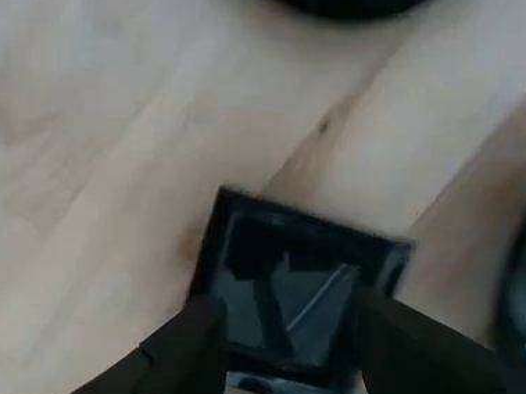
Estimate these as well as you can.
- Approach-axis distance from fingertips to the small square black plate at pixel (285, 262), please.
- 2.9 centimeters
